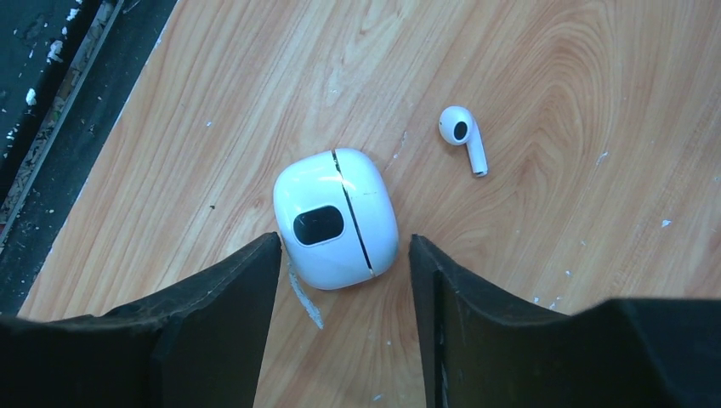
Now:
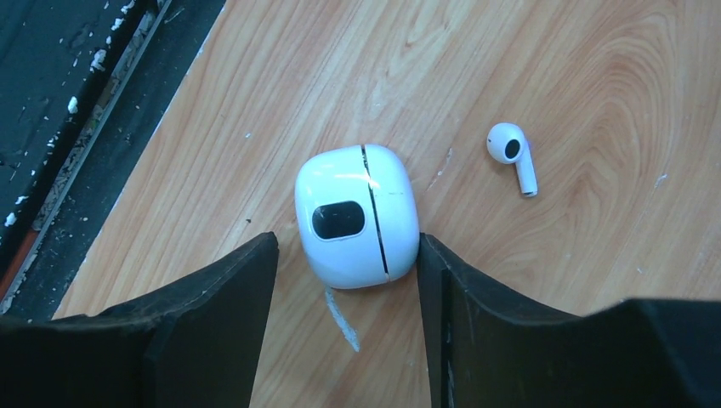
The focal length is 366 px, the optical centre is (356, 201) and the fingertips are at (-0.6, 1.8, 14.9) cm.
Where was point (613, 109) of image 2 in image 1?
[557, 91]
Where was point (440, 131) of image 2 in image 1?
[395, 115]
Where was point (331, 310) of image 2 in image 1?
[294, 290]
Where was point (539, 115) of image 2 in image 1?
[489, 98]
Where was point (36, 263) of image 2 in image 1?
[4, 257]
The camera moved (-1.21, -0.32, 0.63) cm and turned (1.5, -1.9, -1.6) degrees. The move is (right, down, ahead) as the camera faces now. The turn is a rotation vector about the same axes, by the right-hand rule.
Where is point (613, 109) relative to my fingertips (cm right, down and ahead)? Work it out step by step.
In image 1: (557, 91)
Lens distortion: small
Corrected for the turn = (557, 91) rotated by (-1.5, 1.9, 1.6) degrees = (574, 105)
Parallax in x = 574 − 613 = -39 px
Pixels from centre = 574 − 356 = 218 px
Depth = (focal length × move right − pixels from centre × move ahead) / parallax = (366 × (-1.21) − 218 × 0.63) / (-39) = (-442.86 − 137.34) / (-39) = -580.2 / (-39) = 14.9 cm
Right of the camera = (x − centre x) × depth / focal length = (613 − 356) × 14.9 / 366 = 10.5 cm
Down from the camera = (y − centre y) × depth / focal length = (109 − 201) × 14.9 / 366 = -3.7 cm
From the fingertips = (right, down, depth) − fingertips = (10.5, -3.7, 14.9) − (-0.6, 1.8, 14.9) = (11.1, -5.5, 0.0) cm
Would the fingertips close on that exact spot? no
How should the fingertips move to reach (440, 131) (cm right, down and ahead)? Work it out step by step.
In image 1: (395, 115)
Lens distortion: small
Corrected for the turn = (395, 115) rotated by (-1.5, 1.9, 1.6) degrees = (409, 126)
Parallax in x = 409 − 440 = -31 px
Pixels from centre = 409 − 356 = 53 px
Depth = (focal length × move right − pixels from centre × move ahead) / parallax = (366 × (-1.21) − 53 × 0.63) / (-31) = (-442.86 − 33.39) / (-31) = -476.25 / (-31) = 15.4 cm
Right of the camera = (x − centre x) × depth / focal length = (440 − 356) × 15.4 / 366 = 3.5 cm
Down from the camera = (y − centre y) × depth / focal length = (131 − 201) × 15.4 / 366 = -2.9 cm
From the fingertips = (right, down, depth) − fingertips = (3.5, -2.9, 15.4) − (-0.6, 1.8, 14.9) = (4.1, -4.7, 0.5) cm
Would the fingertips close on that exact spot? no
